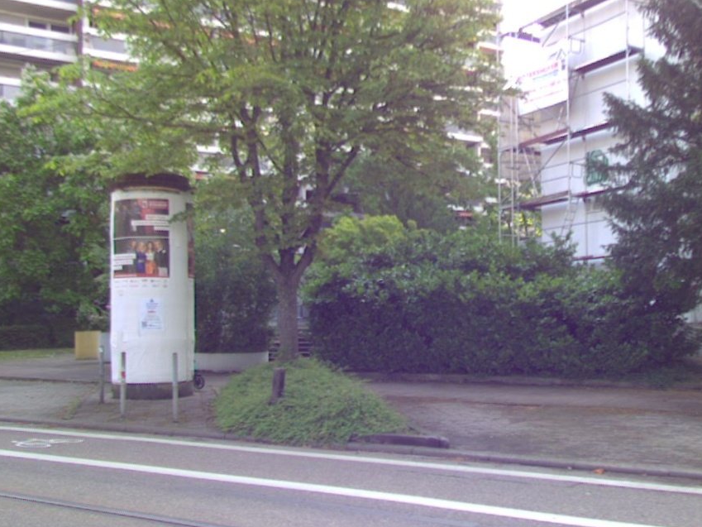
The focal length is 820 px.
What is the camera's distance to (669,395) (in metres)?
12.8

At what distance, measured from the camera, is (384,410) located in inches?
395

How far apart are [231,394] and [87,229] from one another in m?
25.3

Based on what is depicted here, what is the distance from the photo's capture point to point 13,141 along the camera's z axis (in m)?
35.6

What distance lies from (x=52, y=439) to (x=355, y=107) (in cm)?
577

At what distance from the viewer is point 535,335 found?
53.6 feet

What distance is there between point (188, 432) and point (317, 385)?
1894 mm

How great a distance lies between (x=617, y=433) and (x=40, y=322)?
1250 inches

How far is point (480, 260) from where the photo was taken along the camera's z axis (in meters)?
19.8

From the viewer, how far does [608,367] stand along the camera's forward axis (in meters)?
15.5

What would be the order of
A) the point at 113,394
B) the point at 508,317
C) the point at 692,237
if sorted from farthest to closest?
the point at 508,317, the point at 113,394, the point at 692,237

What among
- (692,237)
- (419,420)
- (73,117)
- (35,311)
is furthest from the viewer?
(35,311)

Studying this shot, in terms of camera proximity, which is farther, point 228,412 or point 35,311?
point 35,311

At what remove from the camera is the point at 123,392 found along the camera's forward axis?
577 inches

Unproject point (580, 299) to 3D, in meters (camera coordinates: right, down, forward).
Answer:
(4.57, 0.68, 16.00)

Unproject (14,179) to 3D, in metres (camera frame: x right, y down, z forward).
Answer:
(-13.43, -3.27, 34.62)

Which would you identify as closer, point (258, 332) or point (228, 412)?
point (228, 412)

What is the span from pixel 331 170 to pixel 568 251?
7.30 m

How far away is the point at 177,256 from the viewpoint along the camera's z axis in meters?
15.2

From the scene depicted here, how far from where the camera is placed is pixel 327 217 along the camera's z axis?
14.2 meters

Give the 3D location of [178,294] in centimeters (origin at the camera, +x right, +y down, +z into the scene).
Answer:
(-307, 56, 1517)

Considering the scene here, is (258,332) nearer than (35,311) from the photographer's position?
Yes

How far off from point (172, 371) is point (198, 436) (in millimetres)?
4390
